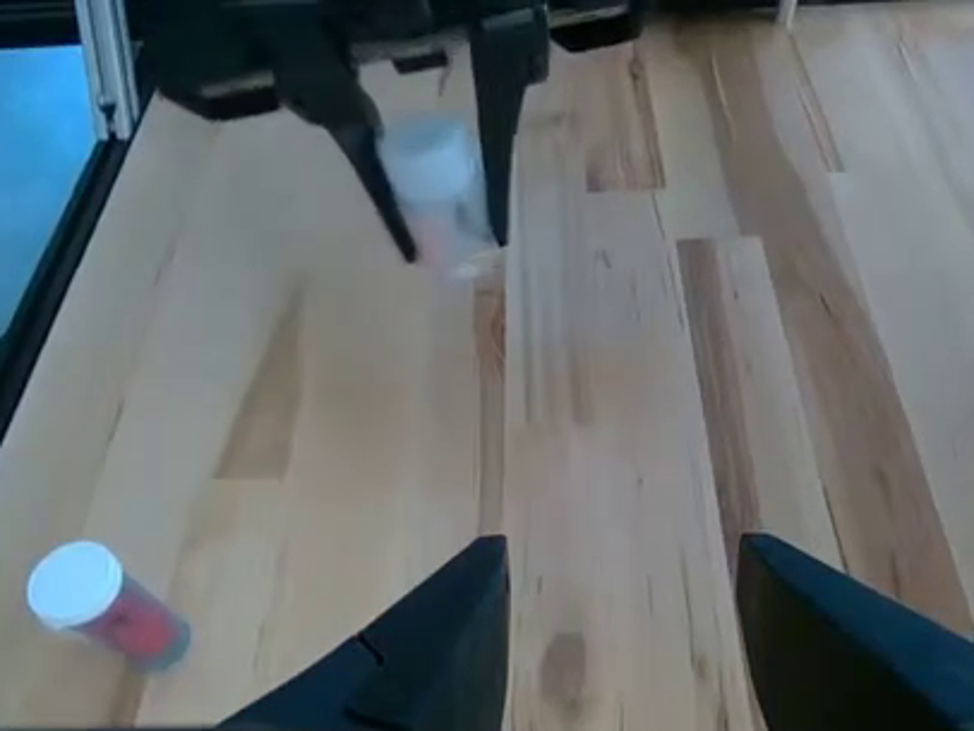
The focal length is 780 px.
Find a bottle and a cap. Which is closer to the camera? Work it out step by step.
Bottle: pixel (428, 147), depth ≈ 28.5 cm
Cap: pixel (75, 576), depth ≈ 24.3 cm
Compare the depths: 24.3 < 28.5
Answer: cap
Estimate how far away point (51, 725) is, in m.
0.276
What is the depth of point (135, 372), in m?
0.365
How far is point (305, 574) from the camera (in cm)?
30.6
